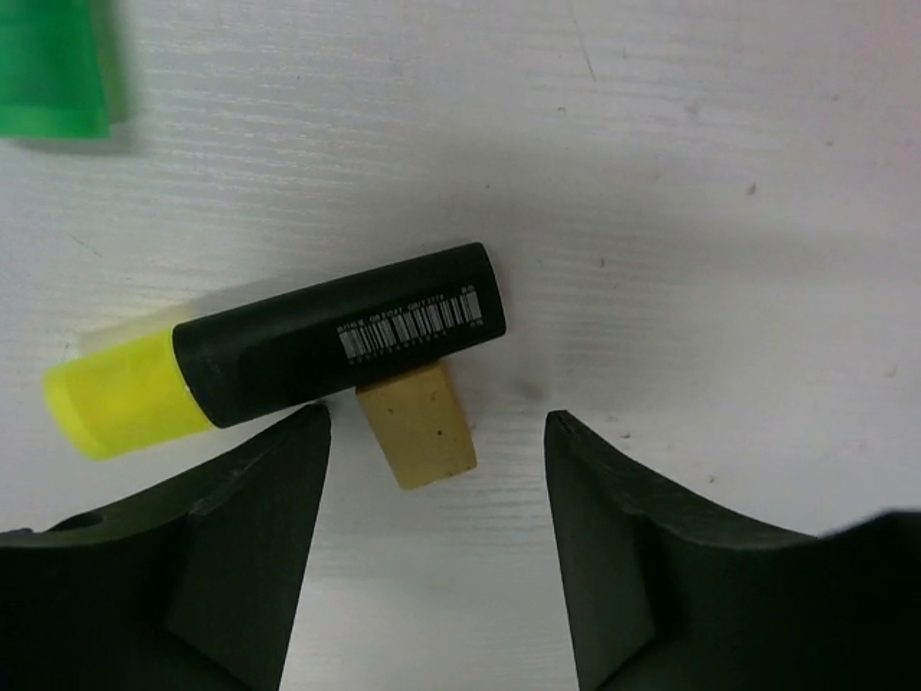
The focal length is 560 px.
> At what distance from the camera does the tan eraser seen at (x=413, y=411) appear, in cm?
About 13.8 cm
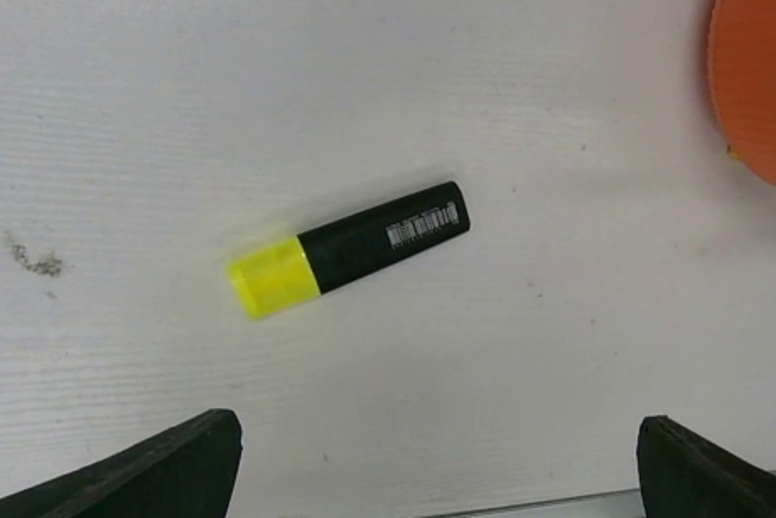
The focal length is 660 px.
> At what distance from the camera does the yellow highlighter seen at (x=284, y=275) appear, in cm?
About 27.0 cm
